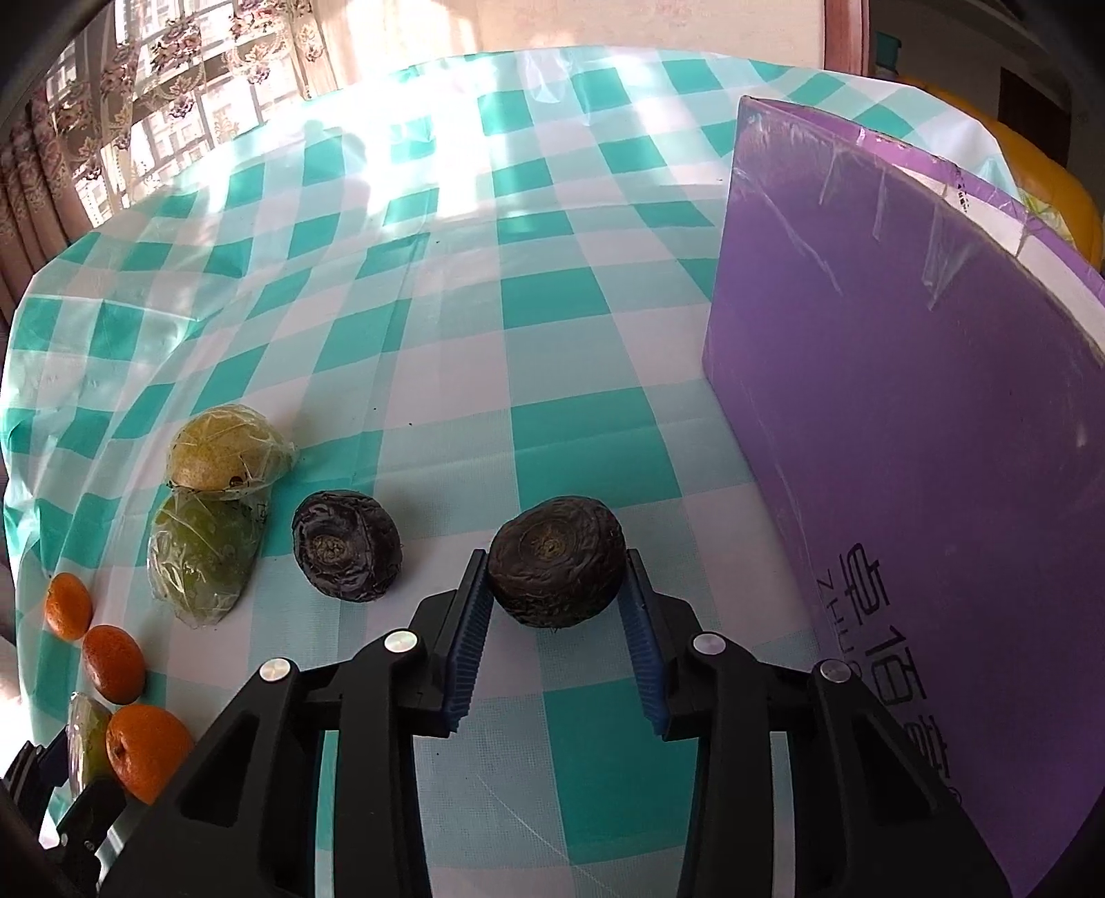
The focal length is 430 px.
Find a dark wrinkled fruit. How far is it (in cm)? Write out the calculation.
Pixel: (558, 559)
Opposite edges: (493, 594), (622, 534)
Span in pixels = √((622 − 493)² + (594 − 534)²) = 142 px
Real span ≈ 3.7 cm
Depth = focal length × real span ÷ span in pixels = 430 × 3.7 ÷ 142 = 11.2 cm
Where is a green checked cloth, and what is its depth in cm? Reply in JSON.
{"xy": [454, 269], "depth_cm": 26.3}
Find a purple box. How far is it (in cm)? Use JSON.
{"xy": [911, 397], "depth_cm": 5.3}
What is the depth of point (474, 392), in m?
0.186
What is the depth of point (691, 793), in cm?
8.7
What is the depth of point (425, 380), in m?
0.194
